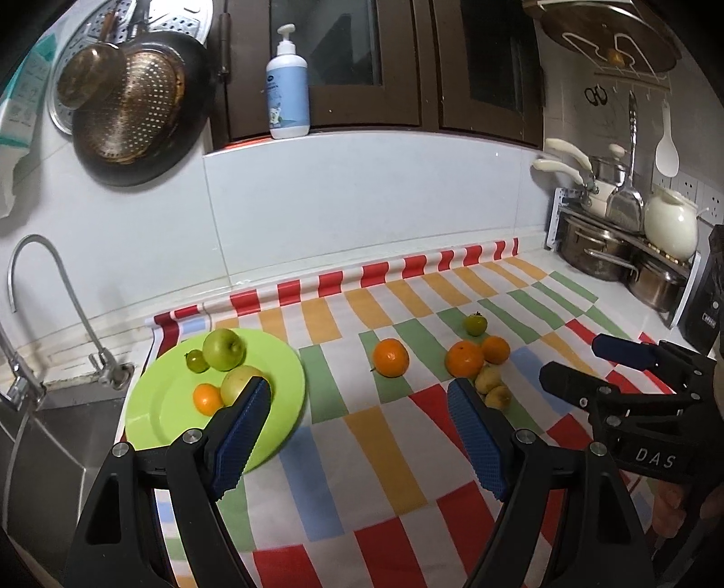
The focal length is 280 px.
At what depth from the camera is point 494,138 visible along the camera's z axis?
481 mm

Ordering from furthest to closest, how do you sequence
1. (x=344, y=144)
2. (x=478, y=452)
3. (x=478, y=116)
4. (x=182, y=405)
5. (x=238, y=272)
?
(x=478, y=116), (x=238, y=272), (x=344, y=144), (x=182, y=405), (x=478, y=452)

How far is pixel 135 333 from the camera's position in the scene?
0.355m

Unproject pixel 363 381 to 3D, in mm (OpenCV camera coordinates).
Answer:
(5, 80, 290)

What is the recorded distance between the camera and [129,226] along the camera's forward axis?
291 millimetres

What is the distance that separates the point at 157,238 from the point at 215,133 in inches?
7.26

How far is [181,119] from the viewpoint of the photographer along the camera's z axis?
0.744ft

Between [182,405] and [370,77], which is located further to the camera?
[370,77]

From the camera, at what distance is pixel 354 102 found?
377mm

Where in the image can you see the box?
[20, 108]

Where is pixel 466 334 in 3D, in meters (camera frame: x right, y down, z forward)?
(0.142, 0.035, 0.346)

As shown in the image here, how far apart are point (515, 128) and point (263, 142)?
56.8 cm

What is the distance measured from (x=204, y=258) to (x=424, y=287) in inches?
13.81

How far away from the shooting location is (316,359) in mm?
321

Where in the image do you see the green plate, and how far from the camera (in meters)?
[284,362], 0.298 meters

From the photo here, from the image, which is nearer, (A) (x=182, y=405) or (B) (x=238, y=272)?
(A) (x=182, y=405)

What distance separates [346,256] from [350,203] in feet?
0.284

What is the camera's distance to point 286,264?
41.8cm

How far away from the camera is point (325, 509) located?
0.174 meters

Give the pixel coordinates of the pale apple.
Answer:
(239, 382)
